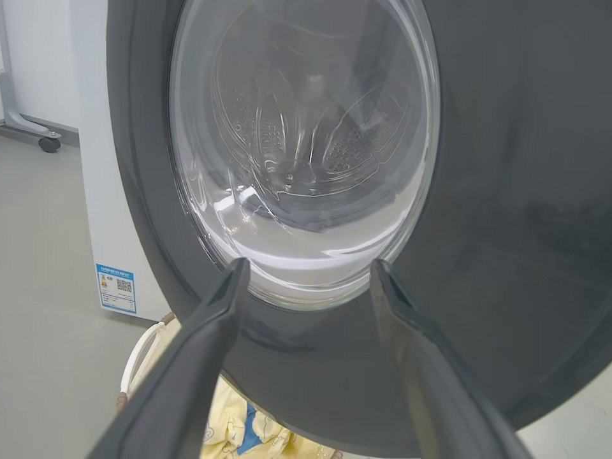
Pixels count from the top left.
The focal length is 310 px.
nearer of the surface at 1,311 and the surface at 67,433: surface at 67,433
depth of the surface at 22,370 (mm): 489
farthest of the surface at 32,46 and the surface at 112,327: surface at 32,46
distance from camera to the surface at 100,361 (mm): 538
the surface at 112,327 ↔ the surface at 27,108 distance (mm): 1011
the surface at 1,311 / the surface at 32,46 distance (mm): 919
